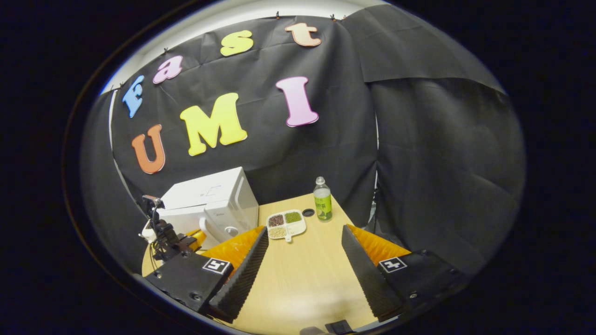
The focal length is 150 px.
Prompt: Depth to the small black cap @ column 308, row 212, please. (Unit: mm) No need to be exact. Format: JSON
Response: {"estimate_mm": 626}

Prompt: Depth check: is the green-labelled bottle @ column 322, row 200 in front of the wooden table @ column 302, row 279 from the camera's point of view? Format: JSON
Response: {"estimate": false}

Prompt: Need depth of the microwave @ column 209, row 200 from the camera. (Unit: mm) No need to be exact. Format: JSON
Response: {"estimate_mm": 400}

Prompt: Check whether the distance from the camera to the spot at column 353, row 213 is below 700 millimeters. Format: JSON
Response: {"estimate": false}

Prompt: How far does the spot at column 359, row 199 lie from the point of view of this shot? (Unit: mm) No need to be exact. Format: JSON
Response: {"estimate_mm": 1020}

